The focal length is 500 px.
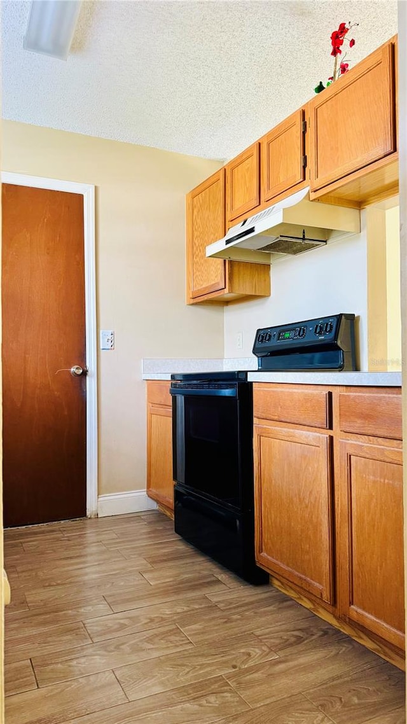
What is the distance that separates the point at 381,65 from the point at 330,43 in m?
0.53

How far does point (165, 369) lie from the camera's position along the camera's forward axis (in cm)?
343

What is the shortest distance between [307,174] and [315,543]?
63.4 inches

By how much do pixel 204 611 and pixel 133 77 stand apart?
250 cm

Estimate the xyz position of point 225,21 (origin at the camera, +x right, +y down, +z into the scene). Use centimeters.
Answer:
(9, -146, 213)

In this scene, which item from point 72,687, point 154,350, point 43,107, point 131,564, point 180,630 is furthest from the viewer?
point 154,350

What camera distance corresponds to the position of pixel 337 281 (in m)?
2.55

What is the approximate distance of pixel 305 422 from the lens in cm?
176

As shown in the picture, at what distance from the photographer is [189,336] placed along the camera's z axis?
354cm

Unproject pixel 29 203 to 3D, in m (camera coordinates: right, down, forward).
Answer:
(-1.06, -0.97, 3.03)

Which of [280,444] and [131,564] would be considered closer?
[280,444]

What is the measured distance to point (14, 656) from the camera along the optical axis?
157 cm

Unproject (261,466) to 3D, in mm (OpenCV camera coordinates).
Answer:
(236, 421, 2014)

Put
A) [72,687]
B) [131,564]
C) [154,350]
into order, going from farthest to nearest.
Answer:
[154,350] → [131,564] → [72,687]

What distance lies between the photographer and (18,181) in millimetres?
2998

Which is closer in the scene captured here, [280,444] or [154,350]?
[280,444]

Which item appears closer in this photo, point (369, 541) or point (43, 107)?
point (369, 541)

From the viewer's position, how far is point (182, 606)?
74.2 inches

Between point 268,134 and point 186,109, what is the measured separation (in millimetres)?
588

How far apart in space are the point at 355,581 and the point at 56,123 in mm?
2930

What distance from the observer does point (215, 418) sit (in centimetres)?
230

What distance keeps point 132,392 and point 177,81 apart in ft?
6.04

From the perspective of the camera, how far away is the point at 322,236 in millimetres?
2570
